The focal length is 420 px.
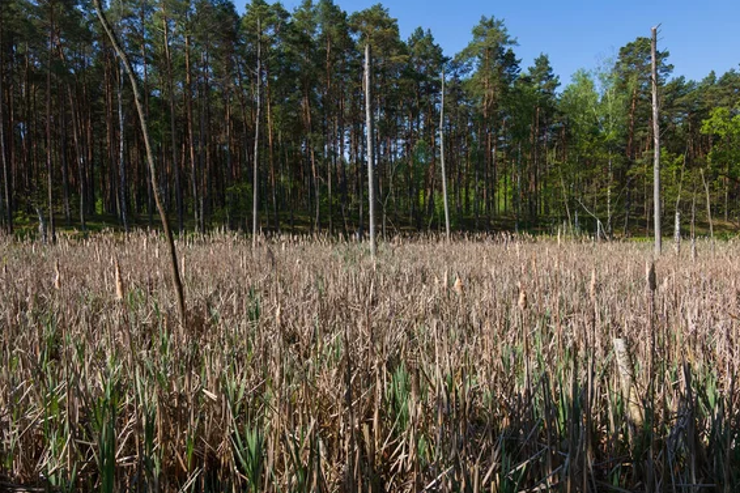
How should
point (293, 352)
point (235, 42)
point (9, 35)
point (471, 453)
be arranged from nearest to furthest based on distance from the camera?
point (471, 453)
point (293, 352)
point (9, 35)
point (235, 42)

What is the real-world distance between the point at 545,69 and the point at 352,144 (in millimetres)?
20893

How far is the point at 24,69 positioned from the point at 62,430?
97.6 feet

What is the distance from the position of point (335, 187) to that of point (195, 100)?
463 inches

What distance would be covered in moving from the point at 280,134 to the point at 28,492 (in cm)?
2918

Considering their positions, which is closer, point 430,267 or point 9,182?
point 430,267

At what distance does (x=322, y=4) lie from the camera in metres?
25.4

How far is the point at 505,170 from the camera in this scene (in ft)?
140

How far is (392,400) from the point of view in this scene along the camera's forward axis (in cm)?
170

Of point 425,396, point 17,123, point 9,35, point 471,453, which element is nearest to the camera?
point 471,453

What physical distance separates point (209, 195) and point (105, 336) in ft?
98.6

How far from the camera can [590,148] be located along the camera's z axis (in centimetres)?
3044

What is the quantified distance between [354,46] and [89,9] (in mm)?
14321

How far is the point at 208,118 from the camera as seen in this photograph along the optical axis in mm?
28076

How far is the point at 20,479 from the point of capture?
130 cm

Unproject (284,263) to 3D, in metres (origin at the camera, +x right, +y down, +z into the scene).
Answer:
(-1.33, 0.27, 6.59)

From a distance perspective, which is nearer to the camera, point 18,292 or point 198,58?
point 18,292

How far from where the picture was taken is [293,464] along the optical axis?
1201 mm

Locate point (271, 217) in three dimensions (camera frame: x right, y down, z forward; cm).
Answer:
(-675, -196, 2900)

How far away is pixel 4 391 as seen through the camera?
1.64m

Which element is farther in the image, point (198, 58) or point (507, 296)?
point (198, 58)

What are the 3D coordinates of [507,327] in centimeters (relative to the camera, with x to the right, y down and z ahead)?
(99, 58, 305)

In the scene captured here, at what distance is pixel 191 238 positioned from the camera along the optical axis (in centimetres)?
1224
